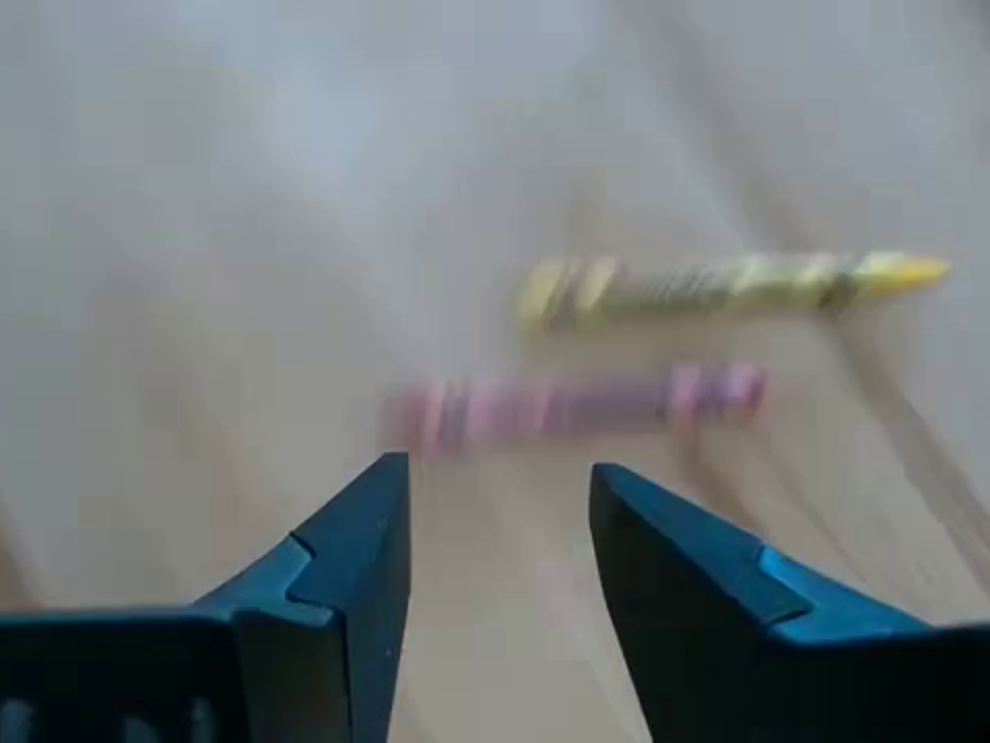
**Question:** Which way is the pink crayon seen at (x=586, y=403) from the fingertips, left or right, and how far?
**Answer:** About 23 millimeters right.

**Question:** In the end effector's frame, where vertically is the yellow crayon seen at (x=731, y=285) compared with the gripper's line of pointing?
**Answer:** 19 millimeters up.

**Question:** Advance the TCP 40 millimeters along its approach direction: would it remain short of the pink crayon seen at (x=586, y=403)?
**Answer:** yes

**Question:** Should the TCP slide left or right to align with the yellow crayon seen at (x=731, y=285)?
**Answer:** Pretty sure it's right.

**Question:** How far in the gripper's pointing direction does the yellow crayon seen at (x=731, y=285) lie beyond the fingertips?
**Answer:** 62 millimeters from the fingertips.

